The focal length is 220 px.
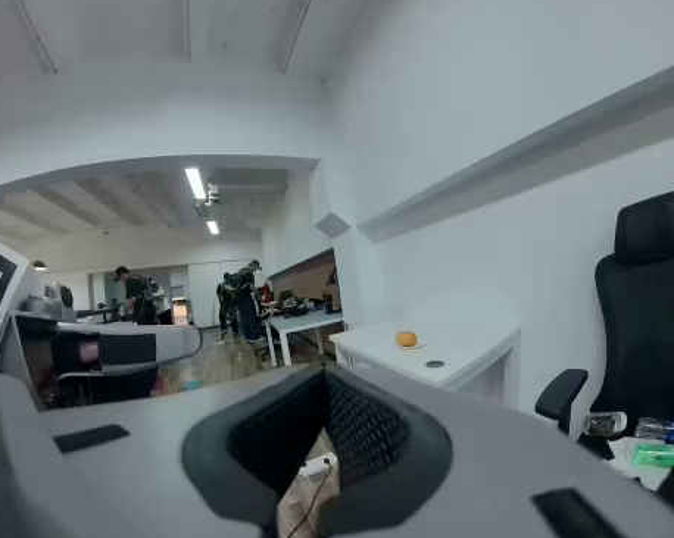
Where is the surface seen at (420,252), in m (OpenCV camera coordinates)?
(0.522, -0.102, 1.345)

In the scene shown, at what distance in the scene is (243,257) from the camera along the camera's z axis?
5735 millimetres

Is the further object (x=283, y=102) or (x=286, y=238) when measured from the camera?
(x=286, y=238)

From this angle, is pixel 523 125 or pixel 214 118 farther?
pixel 214 118

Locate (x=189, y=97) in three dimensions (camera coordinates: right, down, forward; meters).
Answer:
(-1.211, -1.386, 1.304)

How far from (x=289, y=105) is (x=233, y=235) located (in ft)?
15.434

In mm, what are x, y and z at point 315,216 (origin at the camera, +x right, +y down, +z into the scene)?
(-192, -471, 1959)

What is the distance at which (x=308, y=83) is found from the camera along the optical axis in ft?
5.788

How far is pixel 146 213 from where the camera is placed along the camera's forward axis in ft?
14.746

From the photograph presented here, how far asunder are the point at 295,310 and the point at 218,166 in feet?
5.158

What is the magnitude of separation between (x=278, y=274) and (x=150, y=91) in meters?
4.088

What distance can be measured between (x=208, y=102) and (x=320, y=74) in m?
1.136

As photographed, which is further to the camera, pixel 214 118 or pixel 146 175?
pixel 146 175

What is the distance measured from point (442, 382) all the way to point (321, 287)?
2.520 m

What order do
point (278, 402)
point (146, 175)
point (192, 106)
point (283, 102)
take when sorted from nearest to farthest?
point (278, 402) → point (192, 106) → point (283, 102) → point (146, 175)

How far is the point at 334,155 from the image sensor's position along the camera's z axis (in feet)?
5.685

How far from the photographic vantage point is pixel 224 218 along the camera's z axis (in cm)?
487.7

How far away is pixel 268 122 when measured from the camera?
1.578 metres

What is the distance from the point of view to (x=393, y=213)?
1.458 m

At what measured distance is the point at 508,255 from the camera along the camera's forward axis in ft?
2.810

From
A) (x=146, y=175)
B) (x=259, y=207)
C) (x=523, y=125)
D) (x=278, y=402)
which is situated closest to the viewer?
(x=278, y=402)

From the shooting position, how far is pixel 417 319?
135.5cm

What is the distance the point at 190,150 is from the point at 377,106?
1377 millimetres
